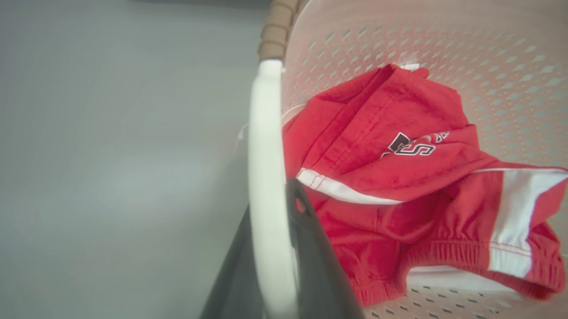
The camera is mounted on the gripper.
(1) Estimate the real-world distance between the surface at (308, 148) and the surface at (57, 300).
(1) 29.2 centimetres
(2) 17.9 centimetres
Solution: 1
(2) From the camera's point of view, how much farther is the surface at (106, 72) than the surface at (308, 148)?
(1) 24.4 centimetres
(2) 51.6 centimetres
(3) 11.6 centimetres
(4) 5.5 centimetres
Solution: 3
(3) Checking: how far is the surface at (454, 128) from my camera right now?
(1) 35.8 centimetres
(2) 20.7 centimetres
Solution: 2
(4) In this picture, how far from the camera is the surface at (42, 127)?
(1) 63.8 centimetres
(2) 32.3 centimetres
(3) 125.9 centimetres
(4) 248.5 centimetres
Solution: 2
(5) Please report the distance between the lens and the surface at (353, 135).
(1) 19.4 centimetres
(2) 9.4 centimetres
(3) 13.5 centimetres
(4) 6.5 centimetres
Solution: 1
(6) What's the range from the camera to the surface at (349, 180)?
(1) 26.2 centimetres
(2) 38.6 centimetres
(3) 17.8 centimetres
Solution: 3
(7) Depth to the surface at (57, 300), please.
(1) 35.5 centimetres
(2) 20.3 centimetres
Solution: 2
(8) Straight-line distance, the surface at (454, 128) to the surface at (353, 135)?
(1) 2.9 centimetres
(2) 5.5 centimetres
(3) 19.7 centimetres
(4) 10.5 centimetres
Solution: 4
